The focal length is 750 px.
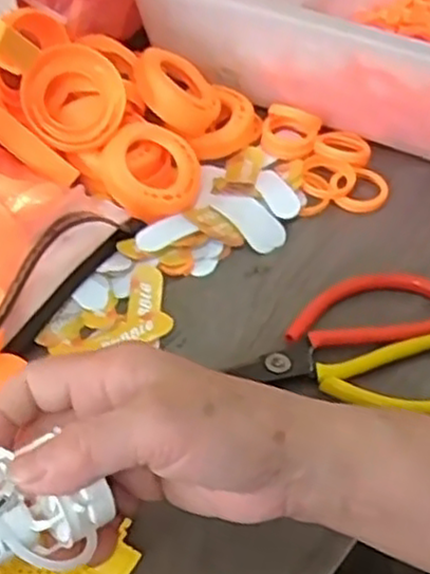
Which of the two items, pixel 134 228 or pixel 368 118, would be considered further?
pixel 368 118

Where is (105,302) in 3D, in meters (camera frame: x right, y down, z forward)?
(-0.058, 0.009, 0.397)

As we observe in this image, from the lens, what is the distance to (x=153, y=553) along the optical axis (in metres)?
0.310

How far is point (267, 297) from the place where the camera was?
16.37 inches

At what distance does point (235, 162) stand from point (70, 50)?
11.8 centimetres

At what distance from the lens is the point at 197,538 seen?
0.317 meters

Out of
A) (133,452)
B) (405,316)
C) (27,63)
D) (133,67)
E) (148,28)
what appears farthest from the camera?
(148,28)

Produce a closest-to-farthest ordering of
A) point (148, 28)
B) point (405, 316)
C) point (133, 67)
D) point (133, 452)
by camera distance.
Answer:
point (133, 452) → point (405, 316) → point (133, 67) → point (148, 28)

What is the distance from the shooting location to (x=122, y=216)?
433 mm

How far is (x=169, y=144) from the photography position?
449 mm

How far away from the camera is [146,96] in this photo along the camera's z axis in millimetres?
452

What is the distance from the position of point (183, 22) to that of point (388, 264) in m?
0.198

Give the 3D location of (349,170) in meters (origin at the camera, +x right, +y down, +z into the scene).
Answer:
(0.081, -0.070, 0.472)

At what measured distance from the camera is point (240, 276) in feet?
1.394

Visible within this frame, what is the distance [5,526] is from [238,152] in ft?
0.980

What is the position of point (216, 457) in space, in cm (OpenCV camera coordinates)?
(0.0, 5.8, 25.1)

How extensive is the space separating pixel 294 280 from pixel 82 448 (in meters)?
0.206

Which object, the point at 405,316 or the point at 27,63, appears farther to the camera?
the point at 405,316

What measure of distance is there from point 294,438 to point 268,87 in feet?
0.991

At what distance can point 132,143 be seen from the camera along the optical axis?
1.440 ft

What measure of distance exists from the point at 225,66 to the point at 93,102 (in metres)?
0.105

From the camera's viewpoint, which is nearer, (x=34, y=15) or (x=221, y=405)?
(x=221, y=405)

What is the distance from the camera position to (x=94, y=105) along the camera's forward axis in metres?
0.442
